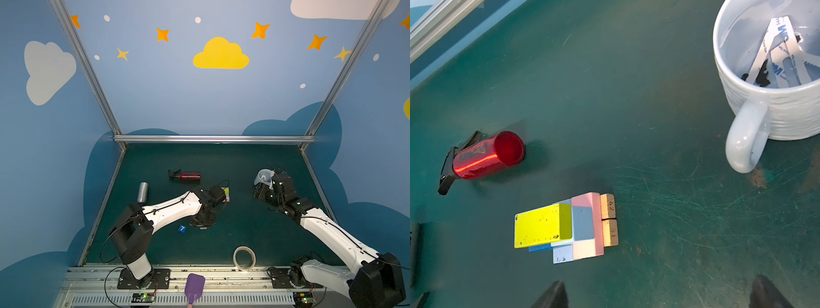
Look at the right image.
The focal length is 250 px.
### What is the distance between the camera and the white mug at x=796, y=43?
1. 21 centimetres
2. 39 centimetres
1

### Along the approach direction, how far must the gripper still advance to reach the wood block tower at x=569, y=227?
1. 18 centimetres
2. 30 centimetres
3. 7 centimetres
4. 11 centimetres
4

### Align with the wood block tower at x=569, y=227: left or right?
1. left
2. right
1

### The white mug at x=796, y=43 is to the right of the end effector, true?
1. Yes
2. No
1

